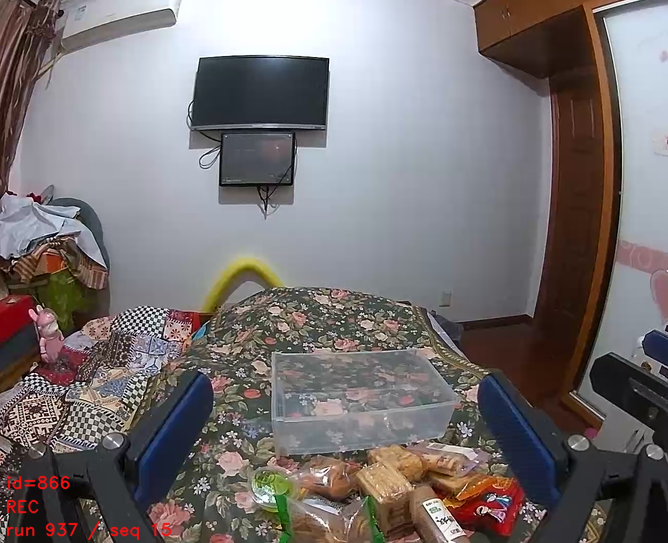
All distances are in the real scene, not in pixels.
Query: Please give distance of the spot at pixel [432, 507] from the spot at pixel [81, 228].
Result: Approximately 71.8 in.
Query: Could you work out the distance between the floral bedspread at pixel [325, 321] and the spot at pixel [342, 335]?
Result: Approximately 3.1 in.
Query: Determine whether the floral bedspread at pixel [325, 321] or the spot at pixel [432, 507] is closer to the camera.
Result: The spot at pixel [432, 507].
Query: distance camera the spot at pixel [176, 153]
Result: Approximately 59.1 in.
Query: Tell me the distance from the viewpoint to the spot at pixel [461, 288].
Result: Approximately 81.4 in.
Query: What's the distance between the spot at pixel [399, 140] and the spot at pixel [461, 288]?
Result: Approximately 42.0 in.
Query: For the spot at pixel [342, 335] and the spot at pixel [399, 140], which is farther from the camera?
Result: The spot at pixel [399, 140].
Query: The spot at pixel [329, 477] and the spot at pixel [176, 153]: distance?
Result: Approximately 67.7 in.
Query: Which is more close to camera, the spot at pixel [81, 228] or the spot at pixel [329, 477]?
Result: The spot at pixel [329, 477].
